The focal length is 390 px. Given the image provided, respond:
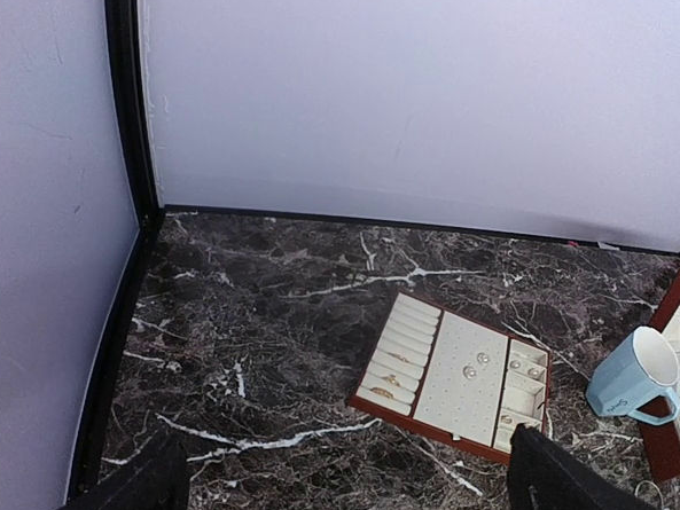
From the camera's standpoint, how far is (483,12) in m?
0.384

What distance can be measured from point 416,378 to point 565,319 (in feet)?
0.921

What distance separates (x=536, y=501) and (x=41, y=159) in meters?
0.391

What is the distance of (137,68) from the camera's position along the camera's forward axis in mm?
389

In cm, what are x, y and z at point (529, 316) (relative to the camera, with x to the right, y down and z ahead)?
(26.2, 8.6, 49.8)

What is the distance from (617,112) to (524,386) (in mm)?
439

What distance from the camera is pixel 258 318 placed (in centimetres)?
43.2

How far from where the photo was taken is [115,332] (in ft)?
1.337

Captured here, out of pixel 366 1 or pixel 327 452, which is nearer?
pixel 327 452

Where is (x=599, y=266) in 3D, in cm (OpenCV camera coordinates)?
(46.8, 2.2, 60.6)

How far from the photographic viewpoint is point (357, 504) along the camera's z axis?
1.012 feet

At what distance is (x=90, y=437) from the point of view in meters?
0.326

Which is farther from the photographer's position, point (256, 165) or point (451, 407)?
point (256, 165)

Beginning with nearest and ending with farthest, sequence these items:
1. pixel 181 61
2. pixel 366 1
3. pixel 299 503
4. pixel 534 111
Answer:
1. pixel 299 503
2. pixel 366 1
3. pixel 181 61
4. pixel 534 111

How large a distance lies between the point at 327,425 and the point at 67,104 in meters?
0.400

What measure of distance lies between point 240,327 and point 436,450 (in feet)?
0.807

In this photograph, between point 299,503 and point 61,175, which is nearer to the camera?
point 299,503

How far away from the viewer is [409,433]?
14.36 inches

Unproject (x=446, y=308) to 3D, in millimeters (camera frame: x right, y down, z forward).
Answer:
(135, 68, 484)

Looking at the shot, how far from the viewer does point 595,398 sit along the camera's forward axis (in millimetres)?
393

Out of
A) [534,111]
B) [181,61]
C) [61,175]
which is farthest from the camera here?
[534,111]

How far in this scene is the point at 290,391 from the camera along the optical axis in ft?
1.241

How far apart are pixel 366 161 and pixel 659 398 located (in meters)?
0.499
